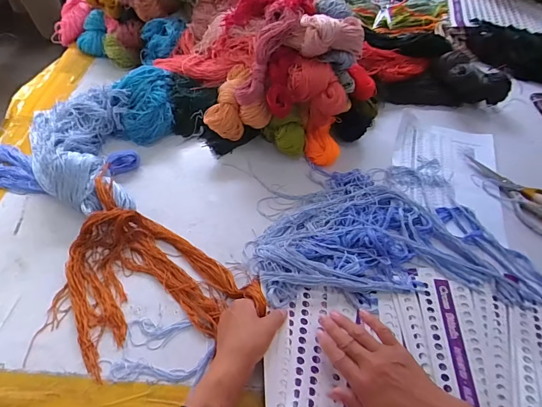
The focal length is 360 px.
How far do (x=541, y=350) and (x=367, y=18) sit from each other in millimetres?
908

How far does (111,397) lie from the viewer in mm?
451

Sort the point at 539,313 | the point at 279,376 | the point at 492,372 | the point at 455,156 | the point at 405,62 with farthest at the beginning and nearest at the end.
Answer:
the point at 405,62
the point at 455,156
the point at 539,313
the point at 492,372
the point at 279,376

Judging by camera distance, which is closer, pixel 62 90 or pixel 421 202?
pixel 421 202

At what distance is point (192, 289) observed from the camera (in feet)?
1.757

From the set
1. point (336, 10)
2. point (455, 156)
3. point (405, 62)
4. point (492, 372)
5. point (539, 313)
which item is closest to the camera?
point (492, 372)

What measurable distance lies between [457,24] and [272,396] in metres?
1.169

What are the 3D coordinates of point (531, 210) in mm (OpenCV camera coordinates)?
(514, 14, 699)

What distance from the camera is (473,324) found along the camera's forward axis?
1.768ft

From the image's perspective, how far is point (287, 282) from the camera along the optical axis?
51.7cm

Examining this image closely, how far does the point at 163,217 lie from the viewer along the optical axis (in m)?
0.621

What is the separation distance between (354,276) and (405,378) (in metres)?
0.173

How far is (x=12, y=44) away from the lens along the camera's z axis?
2145mm

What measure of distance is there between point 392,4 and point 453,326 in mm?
980

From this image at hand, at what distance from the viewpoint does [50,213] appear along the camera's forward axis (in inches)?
24.27

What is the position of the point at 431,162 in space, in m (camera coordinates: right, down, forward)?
(0.339, -0.087, 0.752)

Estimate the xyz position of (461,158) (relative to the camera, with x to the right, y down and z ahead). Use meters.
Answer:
(0.419, -0.100, 0.782)

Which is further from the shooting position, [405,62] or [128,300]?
[405,62]

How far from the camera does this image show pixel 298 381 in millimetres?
456

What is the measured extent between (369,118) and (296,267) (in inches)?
16.90

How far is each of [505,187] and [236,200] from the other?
554 millimetres

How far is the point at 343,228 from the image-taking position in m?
0.600

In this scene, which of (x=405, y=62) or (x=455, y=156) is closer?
(x=455, y=156)
